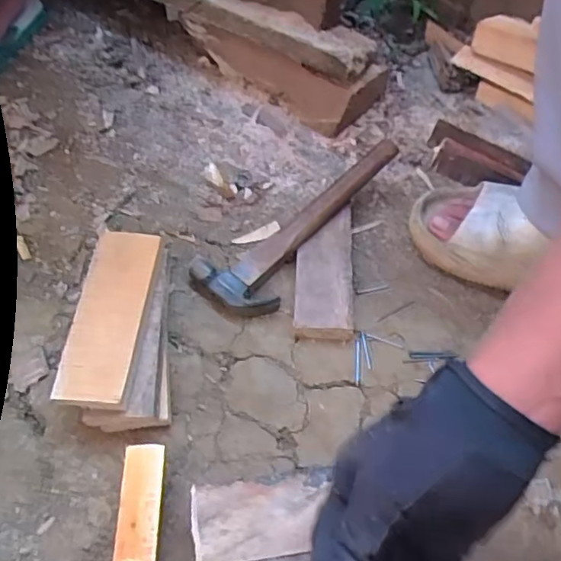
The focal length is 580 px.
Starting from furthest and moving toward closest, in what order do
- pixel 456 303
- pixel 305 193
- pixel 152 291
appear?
pixel 305 193
pixel 456 303
pixel 152 291

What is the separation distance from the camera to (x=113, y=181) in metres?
0.691

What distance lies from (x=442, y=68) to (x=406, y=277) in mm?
347

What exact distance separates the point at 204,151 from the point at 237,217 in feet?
0.377

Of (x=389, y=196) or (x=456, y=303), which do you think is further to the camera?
(x=389, y=196)

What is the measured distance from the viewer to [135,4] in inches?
34.82

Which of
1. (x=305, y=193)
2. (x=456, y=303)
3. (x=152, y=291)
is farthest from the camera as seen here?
(x=305, y=193)

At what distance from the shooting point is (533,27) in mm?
732

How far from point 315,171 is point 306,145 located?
48 mm

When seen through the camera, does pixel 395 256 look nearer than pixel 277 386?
No

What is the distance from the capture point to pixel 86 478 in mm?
508

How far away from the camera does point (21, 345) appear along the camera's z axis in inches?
22.37

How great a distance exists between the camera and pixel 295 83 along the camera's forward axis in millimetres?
750

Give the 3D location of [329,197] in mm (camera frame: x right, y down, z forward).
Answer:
(54, -92, 642)

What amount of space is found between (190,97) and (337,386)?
1.480 feet

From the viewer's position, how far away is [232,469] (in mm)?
519

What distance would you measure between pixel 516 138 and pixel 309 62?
0.921 ft

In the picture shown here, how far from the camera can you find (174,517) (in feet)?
1.614

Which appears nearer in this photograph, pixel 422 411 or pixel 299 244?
pixel 422 411

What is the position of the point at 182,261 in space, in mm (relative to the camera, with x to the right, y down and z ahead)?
(-107, -20, 632)

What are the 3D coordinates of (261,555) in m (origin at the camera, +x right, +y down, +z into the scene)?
(-0.014, 0.202, 0.426)

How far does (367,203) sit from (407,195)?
0.054 m

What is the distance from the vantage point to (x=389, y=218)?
68.4 cm
